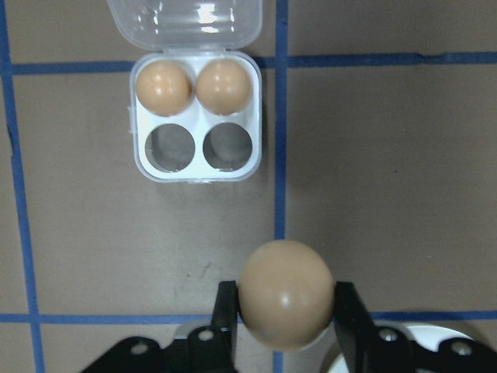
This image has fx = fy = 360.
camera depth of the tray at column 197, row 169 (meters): 0.293
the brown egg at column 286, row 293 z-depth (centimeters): 13.4
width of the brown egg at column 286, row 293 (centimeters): 3.8
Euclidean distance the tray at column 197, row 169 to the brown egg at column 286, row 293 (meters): 0.177
